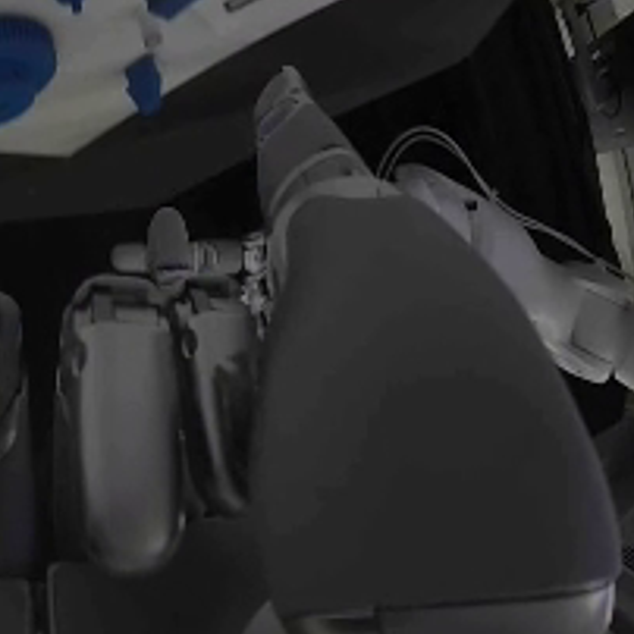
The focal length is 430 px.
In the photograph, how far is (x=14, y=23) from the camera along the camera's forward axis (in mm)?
121

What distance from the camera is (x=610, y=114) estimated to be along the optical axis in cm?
118.7

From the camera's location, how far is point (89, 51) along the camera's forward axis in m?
0.176

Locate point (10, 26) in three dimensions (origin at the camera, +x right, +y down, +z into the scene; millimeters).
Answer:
(-120, -91, 120)

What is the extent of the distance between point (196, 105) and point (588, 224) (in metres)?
1.366

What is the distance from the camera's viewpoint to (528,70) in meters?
1.201

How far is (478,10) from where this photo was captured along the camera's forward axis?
1.249 feet

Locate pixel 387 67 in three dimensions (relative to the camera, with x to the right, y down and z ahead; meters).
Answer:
(0.092, -0.242, 0.474)

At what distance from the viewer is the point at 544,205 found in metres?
1.250

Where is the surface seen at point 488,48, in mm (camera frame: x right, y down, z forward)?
(571, -674, 1189)

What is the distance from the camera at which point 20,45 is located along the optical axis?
0.126 meters

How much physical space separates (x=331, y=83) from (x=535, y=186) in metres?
1.067

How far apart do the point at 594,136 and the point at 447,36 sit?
114.4 cm

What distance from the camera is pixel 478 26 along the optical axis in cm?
44.0

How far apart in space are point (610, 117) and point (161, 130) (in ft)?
4.850

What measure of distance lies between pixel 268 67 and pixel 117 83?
14.0 centimetres

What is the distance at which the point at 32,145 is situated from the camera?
0.238 metres
